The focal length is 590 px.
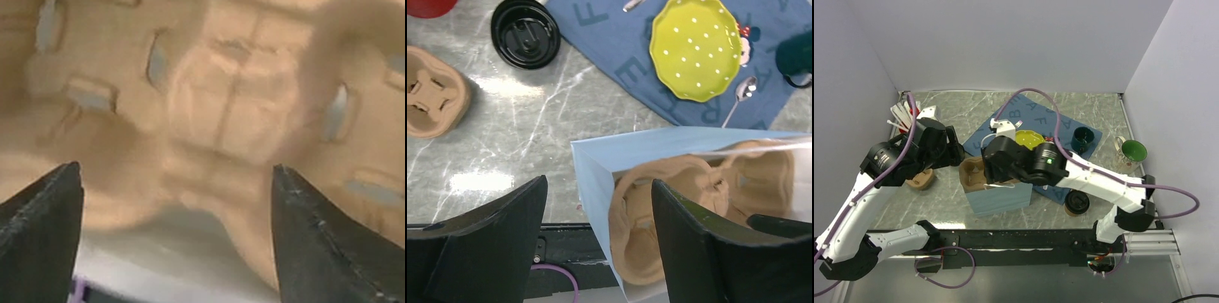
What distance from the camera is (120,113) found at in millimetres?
217

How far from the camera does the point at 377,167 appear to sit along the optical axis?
0.208 meters

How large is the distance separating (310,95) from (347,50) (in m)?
0.030

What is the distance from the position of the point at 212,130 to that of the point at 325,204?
62 mm

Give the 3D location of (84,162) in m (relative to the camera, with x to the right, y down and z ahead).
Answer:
(-0.039, 0.004, 0.195)

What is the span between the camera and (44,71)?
217 mm

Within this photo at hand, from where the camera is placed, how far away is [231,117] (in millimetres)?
172

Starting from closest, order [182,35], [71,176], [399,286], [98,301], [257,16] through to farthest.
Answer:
[399,286] → [71,176] → [257,16] → [182,35] → [98,301]

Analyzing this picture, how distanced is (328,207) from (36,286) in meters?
0.057

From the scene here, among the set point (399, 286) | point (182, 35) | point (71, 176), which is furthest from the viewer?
point (182, 35)

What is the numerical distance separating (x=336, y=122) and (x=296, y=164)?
0.025 m

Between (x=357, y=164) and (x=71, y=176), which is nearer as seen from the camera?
(x=71, y=176)

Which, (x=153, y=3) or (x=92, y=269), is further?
(x=153, y=3)

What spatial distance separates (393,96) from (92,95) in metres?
0.107

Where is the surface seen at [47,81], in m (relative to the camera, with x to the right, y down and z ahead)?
(-0.058, -0.026, 0.218)

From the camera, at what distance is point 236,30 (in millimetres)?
168

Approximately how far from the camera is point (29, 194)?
123 millimetres

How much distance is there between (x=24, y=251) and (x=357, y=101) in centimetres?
13.7

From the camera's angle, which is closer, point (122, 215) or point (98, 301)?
point (122, 215)

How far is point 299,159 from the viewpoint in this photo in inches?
7.68

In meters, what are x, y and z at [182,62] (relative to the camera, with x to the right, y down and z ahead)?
(-0.006, -0.026, 0.173)

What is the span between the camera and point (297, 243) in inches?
4.25

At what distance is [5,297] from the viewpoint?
0.094m
